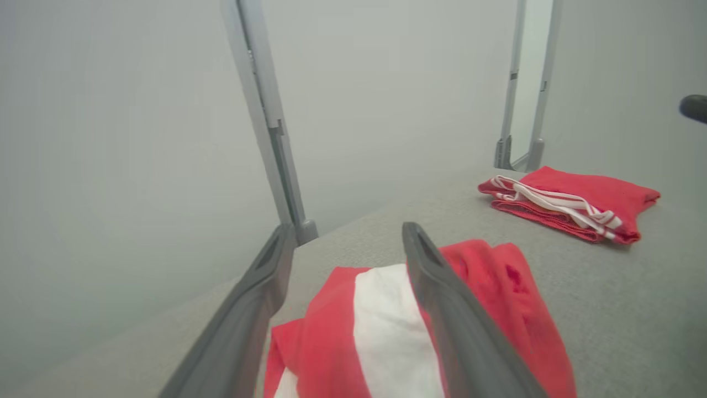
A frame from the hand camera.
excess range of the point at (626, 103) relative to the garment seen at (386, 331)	0.669 m
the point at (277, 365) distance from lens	0.220 m
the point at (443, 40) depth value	0.782 m
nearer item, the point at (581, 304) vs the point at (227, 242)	the point at (581, 304)
